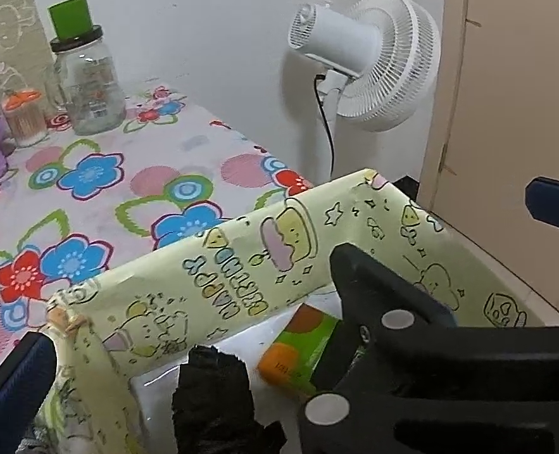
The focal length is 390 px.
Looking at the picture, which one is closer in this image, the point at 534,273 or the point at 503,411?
the point at 503,411

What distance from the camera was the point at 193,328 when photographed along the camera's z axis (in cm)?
21.4

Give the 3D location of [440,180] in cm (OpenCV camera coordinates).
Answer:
(58.5, -16.2, 131.8)

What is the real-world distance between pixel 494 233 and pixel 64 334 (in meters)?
1.372

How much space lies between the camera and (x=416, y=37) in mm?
585

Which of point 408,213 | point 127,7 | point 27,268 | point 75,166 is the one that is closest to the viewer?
point 408,213

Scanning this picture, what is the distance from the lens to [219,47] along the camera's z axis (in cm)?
68.1

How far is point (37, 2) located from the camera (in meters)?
0.432

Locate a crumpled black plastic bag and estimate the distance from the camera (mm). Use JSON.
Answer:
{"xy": [223, 447], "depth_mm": 165}

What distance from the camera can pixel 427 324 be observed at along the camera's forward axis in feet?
0.242

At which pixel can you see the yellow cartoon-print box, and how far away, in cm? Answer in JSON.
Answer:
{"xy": [242, 270], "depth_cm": 21.2}

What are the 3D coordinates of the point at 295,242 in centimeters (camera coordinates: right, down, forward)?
(0.9, 0.9, 22.2)

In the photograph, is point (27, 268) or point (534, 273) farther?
point (534, 273)

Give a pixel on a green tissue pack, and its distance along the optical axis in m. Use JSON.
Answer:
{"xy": [299, 353], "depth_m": 0.211}

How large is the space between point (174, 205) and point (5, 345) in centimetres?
20.2

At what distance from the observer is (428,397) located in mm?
67

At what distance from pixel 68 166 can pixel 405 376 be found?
465 millimetres

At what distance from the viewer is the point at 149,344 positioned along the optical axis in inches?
8.09

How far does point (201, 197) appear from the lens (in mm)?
371

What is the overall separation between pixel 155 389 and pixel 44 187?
0.305 meters
